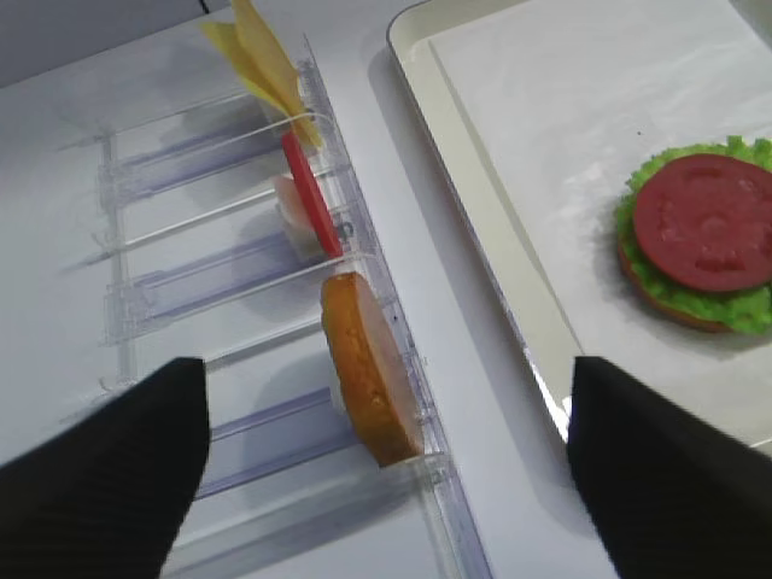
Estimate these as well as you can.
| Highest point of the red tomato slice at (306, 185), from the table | 7.9 centimeters |
